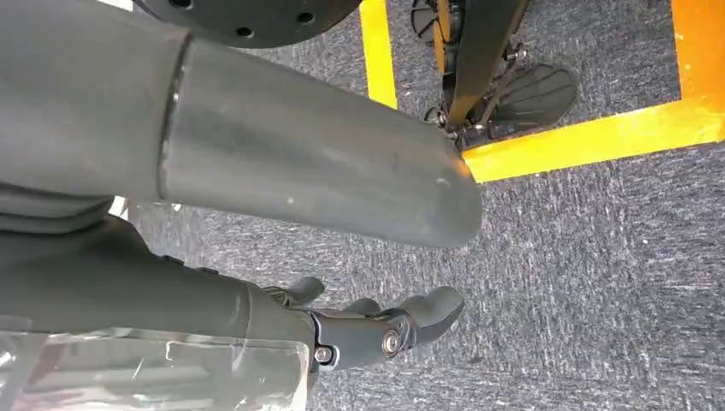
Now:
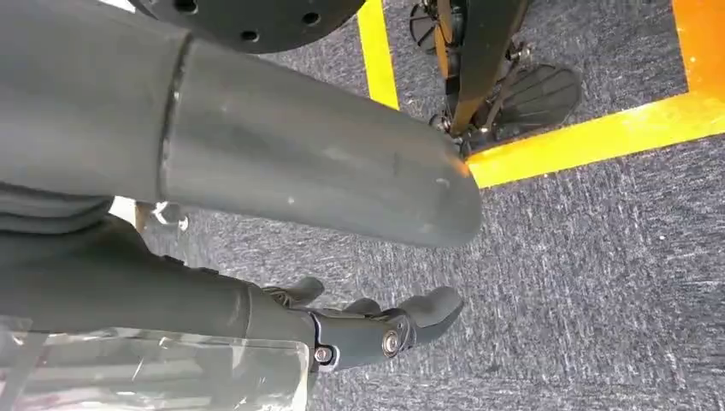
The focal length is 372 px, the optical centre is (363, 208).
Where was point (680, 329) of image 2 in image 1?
[655, 330]
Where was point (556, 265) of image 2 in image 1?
[541, 263]
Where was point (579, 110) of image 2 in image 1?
[574, 112]
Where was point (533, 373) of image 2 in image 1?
[513, 366]
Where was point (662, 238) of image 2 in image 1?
[645, 242]
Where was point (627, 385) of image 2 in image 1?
[602, 381]
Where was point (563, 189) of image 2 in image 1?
[554, 189]
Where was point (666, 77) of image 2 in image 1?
[661, 83]
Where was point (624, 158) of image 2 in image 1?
[614, 162]
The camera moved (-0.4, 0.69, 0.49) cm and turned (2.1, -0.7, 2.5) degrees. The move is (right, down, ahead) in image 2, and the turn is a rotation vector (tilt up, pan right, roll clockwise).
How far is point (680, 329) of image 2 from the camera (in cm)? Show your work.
Match in image 1: (655, 330)
Lens distortion: small
Without the rotation = (655, 330) rotated by (-2.1, 0.7, -2.5) degrees = (672, 333)
Shift in x = 672 − 680 = -8 px, too small to triangulate
Depth by eye ≈ 42.8 cm
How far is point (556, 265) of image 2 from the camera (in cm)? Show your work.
Match in image 1: (541, 263)
Lens distortion: small
Without the rotation = (541, 263) rotated by (-2.1, 0.7, -2.5) degrees = (550, 269)
Shift in x = 550 − 556 = -6 px, too small to triangulate
Depth by eye ≈ 50.5 cm
